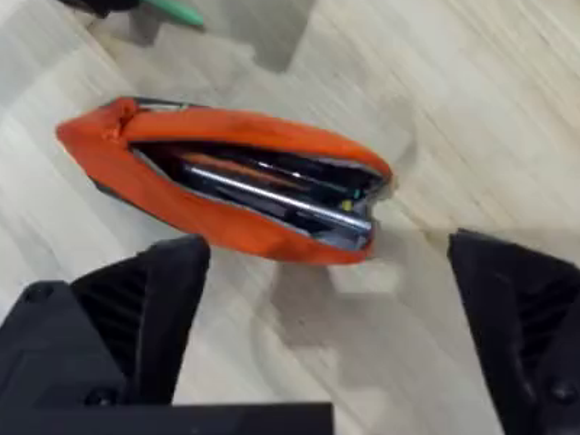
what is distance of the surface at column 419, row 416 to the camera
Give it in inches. 15.7
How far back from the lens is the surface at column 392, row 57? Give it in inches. 16.0
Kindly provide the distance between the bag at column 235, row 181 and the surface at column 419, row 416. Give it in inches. 8.8
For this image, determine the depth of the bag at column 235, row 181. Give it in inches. 14.8
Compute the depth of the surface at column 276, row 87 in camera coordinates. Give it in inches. 16.4
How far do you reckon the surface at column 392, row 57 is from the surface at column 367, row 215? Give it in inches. 5.0
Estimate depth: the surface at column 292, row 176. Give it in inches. 14.5
